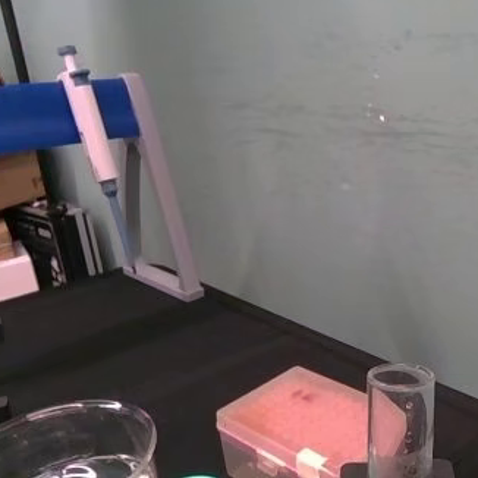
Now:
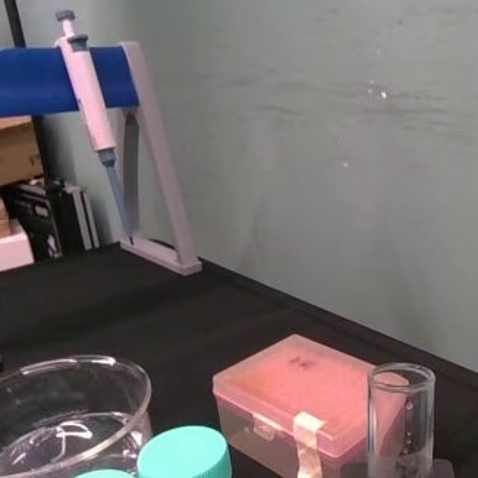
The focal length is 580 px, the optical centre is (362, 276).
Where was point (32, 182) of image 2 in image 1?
[35, 204]
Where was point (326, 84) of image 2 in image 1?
[324, 107]
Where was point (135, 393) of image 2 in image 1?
[141, 437]
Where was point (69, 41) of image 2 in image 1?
[71, 76]
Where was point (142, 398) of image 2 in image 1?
[148, 443]
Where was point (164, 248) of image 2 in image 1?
[167, 274]
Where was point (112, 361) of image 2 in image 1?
[117, 405]
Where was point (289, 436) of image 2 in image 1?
[292, 472]
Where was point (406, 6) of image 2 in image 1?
[402, 32]
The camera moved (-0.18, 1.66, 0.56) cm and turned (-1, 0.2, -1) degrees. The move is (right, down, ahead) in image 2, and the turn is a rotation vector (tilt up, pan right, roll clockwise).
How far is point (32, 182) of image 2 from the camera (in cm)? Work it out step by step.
Match in image 1: (35, 204)
Lens distortion: small
With the camera's turn undone = (35, 204) rotated by (1, -0.2, 1) degrees = (33, 188)
Disparity in y = 188 - 182 = 6 px, too small to triangulate
Depth by eye: about 171.7 cm
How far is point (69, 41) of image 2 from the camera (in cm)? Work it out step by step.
Match in image 1: (71, 76)
Lens distortion: small
With the camera's turn undone = (71, 76) rotated by (1, -0.2, 1) degrees = (70, 59)
Disparity in y = 59 - 41 = 18 px
Pixels from centre = 59 - 276 = -217 px
Depth = (focal length * move down - pixels from centre * move ahead) / disparity = (580 * 1.66 - (-217) * 0.56) / 18 = (962.8 - (-121.52)) / 18 = 1084.32 / 18 = 60.2 cm
